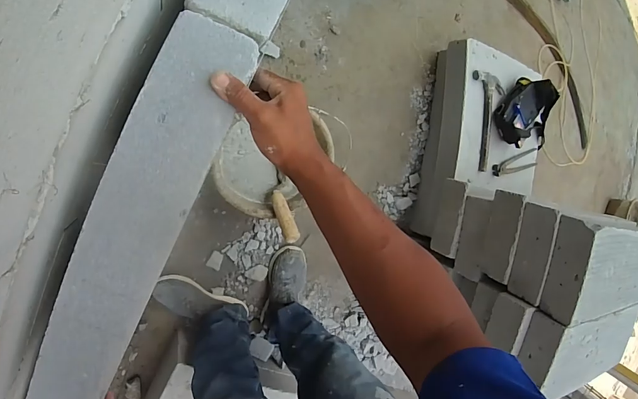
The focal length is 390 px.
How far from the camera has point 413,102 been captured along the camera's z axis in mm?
1193

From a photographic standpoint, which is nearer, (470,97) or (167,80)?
(167,80)

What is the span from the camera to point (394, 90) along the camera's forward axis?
1163 mm

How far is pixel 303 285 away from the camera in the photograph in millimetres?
1127

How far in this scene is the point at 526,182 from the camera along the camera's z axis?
3.899 feet

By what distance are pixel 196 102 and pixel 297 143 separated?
11.2cm

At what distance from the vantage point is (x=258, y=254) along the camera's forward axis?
108.7 cm

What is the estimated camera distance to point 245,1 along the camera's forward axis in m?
0.378

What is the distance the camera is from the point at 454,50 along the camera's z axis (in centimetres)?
106.6

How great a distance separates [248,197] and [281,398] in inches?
23.01

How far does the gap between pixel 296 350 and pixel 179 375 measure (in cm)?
33.8

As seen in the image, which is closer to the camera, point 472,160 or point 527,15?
point 472,160

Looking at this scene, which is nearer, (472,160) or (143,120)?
(143,120)

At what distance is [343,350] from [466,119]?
2.324 feet

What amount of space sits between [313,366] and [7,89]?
2.439ft

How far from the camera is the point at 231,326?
3.186 feet

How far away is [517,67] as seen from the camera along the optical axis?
1104mm

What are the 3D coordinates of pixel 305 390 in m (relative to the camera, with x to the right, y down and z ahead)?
(-0.009, 0.392, 0.737)

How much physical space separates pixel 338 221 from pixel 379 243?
4.8cm

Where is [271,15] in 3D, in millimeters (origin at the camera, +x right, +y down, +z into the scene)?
(-42, -201, 390)

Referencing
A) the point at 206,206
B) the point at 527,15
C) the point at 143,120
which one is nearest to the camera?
the point at 143,120

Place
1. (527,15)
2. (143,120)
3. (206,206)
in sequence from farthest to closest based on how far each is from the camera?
(527,15) > (206,206) > (143,120)

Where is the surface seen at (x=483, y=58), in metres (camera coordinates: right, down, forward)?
(0.520, -0.407, 1.043)
